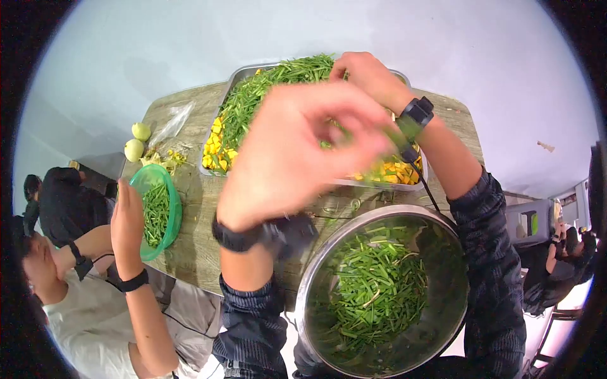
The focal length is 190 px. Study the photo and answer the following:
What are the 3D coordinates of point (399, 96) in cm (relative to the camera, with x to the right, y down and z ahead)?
(12.1, -12.6, 21.4)

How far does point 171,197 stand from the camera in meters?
0.340

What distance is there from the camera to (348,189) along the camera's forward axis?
1.265 ft

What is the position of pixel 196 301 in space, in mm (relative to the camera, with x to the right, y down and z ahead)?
(-336, 329, 443)

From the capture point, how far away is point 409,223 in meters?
0.378

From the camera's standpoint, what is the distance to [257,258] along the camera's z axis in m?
0.218

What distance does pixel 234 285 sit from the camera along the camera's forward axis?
0.231m

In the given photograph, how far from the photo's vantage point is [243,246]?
0.180 m

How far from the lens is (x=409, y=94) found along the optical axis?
21.2cm

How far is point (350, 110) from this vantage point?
4.57 inches

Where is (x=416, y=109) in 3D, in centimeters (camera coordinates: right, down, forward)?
(13.9, -10.6, 20.5)

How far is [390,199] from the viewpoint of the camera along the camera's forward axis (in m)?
0.375
